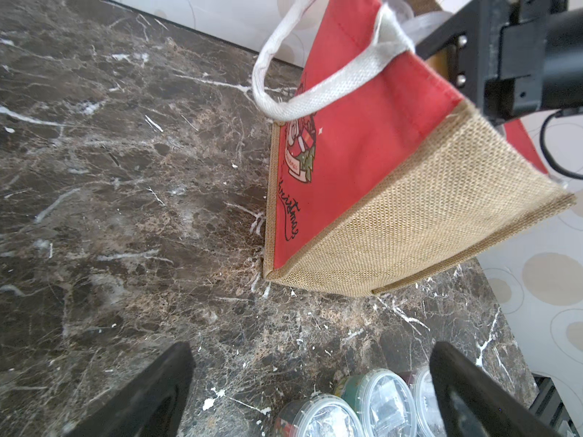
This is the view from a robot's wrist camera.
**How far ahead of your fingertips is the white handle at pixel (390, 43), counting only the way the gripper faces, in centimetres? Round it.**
11cm

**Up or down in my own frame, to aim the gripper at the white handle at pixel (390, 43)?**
up

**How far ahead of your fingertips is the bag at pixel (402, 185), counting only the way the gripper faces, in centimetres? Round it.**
9cm

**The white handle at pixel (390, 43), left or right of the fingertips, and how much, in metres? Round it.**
right 0.05m

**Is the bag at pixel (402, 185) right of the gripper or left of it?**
right

